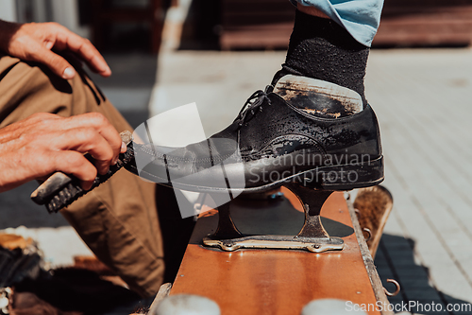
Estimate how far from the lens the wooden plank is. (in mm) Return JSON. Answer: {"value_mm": 793}
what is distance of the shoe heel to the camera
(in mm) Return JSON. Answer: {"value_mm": 815}
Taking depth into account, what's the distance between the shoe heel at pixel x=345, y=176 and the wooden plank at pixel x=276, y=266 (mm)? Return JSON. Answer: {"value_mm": 132}
